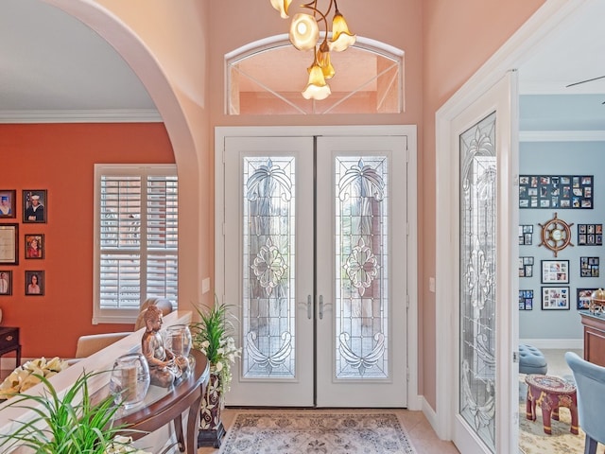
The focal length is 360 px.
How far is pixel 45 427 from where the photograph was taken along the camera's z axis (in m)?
1.28

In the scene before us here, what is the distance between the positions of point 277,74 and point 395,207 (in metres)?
1.64

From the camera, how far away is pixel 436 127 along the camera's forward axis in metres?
2.85

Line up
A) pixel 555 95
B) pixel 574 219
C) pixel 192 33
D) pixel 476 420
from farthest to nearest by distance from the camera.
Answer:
pixel 574 219
pixel 555 95
pixel 192 33
pixel 476 420

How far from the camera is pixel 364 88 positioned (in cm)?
331

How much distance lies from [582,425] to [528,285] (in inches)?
134

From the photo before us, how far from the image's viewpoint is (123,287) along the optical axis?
4.16 m

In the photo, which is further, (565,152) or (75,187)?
(565,152)

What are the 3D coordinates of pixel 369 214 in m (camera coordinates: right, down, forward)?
(0.60, -0.11, 3.23)

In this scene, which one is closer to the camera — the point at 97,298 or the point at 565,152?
the point at 97,298

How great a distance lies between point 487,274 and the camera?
2.20 metres

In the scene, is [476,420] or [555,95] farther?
[555,95]

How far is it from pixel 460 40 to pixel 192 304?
274 cm

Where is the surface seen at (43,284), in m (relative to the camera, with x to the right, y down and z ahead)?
(-3.07, 0.68, 4.27)

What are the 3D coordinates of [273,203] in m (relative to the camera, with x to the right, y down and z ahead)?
(-0.26, -0.21, 3.25)

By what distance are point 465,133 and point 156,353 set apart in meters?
2.38

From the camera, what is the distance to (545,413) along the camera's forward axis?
9.41 feet

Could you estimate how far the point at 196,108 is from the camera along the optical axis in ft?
9.68

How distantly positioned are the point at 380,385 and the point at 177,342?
199 cm

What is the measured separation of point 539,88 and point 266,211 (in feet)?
10.6

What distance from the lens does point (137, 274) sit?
164 inches

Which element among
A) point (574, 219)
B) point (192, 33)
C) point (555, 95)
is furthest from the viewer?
point (574, 219)

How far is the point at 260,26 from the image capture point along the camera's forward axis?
3.25 meters
